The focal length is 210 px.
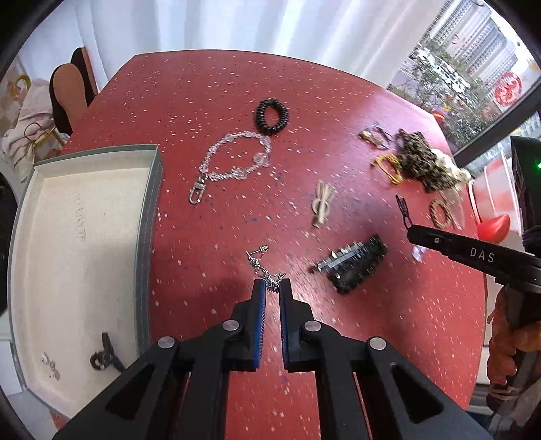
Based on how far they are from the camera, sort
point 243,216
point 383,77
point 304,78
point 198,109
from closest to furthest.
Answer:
1. point 243,216
2. point 198,109
3. point 304,78
4. point 383,77

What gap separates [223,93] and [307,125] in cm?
12.5

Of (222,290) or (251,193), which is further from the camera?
(251,193)

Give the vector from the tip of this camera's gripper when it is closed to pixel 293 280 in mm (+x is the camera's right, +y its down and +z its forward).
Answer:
(19, 10, 54)

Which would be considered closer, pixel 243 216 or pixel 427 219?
pixel 243 216

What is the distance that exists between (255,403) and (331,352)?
0.143 metres

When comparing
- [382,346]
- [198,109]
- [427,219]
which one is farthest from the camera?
[427,219]

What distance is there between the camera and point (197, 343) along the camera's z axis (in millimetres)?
72

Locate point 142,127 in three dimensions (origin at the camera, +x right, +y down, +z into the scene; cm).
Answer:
(-16.2, -13.0, 20.0)

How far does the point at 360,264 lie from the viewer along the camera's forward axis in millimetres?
197

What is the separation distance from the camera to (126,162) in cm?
16.9

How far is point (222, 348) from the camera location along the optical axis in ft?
0.215

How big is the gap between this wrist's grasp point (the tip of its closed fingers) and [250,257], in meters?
0.054

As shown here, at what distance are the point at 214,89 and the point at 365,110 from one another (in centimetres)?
24.8

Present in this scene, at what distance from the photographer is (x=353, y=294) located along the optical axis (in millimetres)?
192

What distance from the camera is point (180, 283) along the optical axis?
0.537ft

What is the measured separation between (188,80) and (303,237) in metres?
0.286

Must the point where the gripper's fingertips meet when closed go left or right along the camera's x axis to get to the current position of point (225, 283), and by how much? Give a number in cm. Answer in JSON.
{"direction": "left", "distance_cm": 4.1}

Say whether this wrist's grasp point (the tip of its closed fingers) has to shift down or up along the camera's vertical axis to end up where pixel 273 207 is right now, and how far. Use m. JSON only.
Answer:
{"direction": "up", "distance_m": 0.058}

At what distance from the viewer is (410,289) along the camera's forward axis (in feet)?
0.683

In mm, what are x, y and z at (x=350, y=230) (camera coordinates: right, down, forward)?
(82, -1, 212)

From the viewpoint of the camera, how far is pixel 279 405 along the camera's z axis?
14.5cm

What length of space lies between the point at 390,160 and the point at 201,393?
324 millimetres

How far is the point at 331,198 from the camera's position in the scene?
0.218m

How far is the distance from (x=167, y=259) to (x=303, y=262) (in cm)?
12.4

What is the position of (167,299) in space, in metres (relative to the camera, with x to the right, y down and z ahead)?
(-0.091, 0.058, 0.157)
